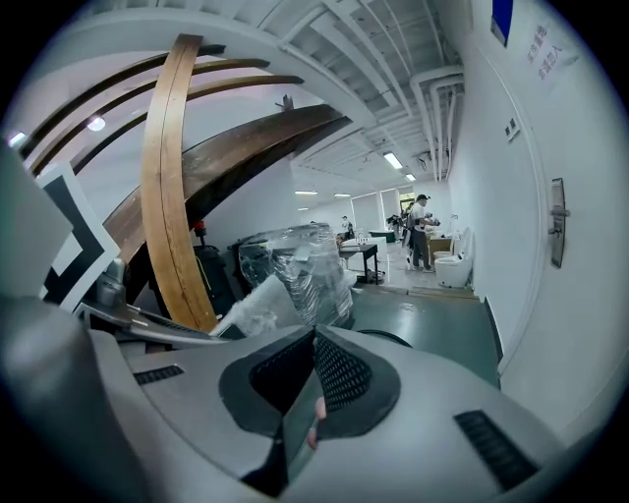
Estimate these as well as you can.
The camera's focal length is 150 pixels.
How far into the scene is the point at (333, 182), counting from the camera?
About 4.26 meters
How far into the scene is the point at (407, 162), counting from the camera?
About 3.27 meters
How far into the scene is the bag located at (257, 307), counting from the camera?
About 0.15 meters
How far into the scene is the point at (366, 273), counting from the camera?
About 2.24 meters
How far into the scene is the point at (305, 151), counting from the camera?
About 2.17 meters
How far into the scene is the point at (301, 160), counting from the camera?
About 2.48 meters
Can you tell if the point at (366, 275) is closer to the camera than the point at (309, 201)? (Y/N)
Y
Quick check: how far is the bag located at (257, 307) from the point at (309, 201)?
About 4.63 meters
